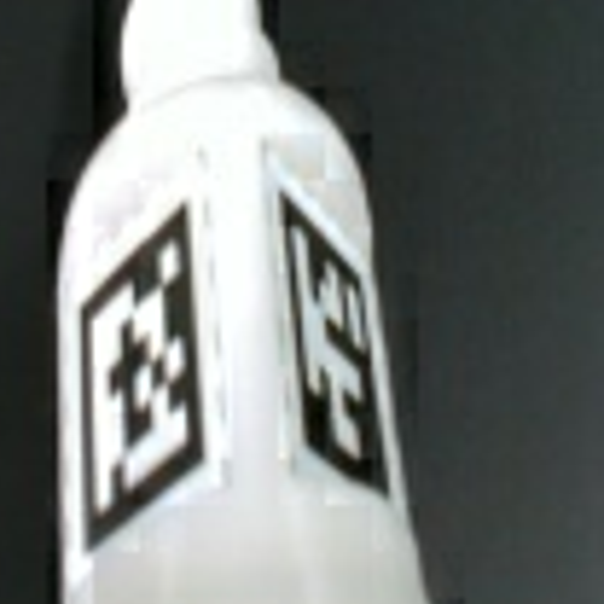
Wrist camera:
Q: Tell me how far into the scene the surface at (484, 502) sits, measured from the camera. Roughly is fine.
A: 16 cm.
Q: Tell me how far into the scene the surface at (386, 49) sits, measured from the camera. Roughly is fine.
A: 17 cm.
Q: distance from camera to the surface at (217, 107)? Roughly is fine.
A: 11 cm.
Q: How far away does the surface at (188, 444) sit from the point where this was shot? Roughly is fine.
A: 10 cm.
